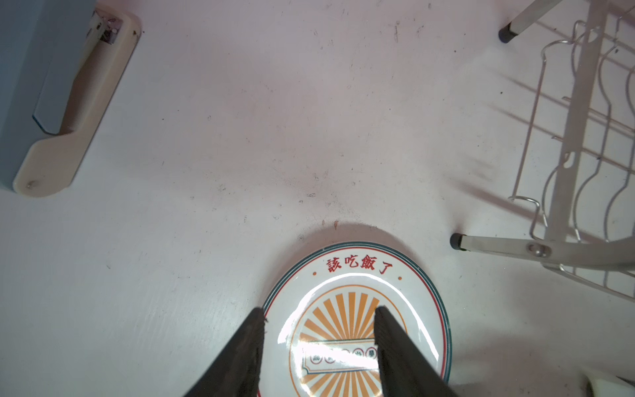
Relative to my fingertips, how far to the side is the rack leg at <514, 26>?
Something like 214 millimetres right.

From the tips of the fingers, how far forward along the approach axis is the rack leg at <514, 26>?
Still 226 millimetres.

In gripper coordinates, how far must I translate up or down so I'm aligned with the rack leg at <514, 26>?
Move 132 millimetres up.

